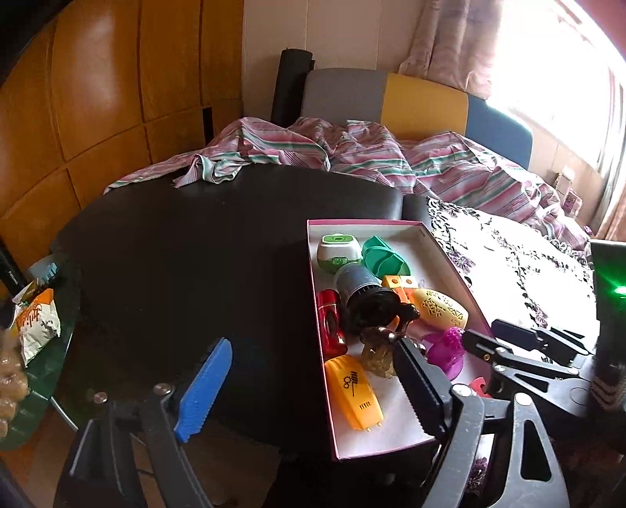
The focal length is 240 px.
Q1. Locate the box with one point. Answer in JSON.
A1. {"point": [391, 222]}

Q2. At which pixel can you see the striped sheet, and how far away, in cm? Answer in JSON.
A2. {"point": [352, 156], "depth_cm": 69}

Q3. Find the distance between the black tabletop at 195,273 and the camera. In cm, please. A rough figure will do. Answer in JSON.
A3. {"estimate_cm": 30}

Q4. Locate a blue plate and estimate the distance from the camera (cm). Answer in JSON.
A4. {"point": null, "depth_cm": null}

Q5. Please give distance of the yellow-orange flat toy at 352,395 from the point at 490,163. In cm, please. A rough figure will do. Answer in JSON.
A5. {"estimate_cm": 85}

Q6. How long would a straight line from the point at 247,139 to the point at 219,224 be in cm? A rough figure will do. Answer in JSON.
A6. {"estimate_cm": 40}

